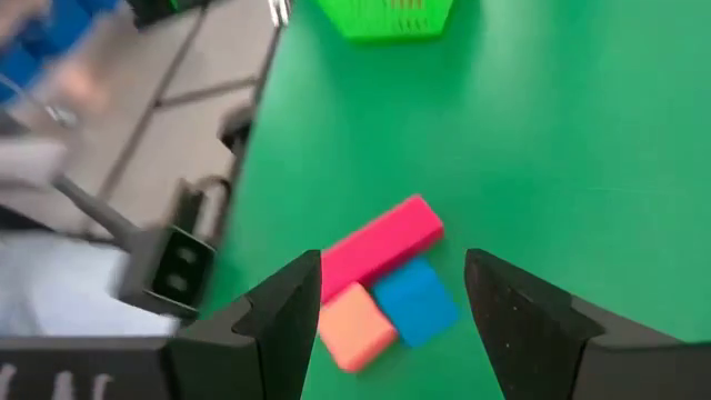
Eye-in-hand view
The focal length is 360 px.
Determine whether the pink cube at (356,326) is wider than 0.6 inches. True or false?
True.
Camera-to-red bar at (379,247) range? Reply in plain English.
Estimated at 7.5 inches.
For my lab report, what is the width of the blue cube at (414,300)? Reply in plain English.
1.2 inches
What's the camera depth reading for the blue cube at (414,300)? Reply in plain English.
Estimated at 6.7 inches.
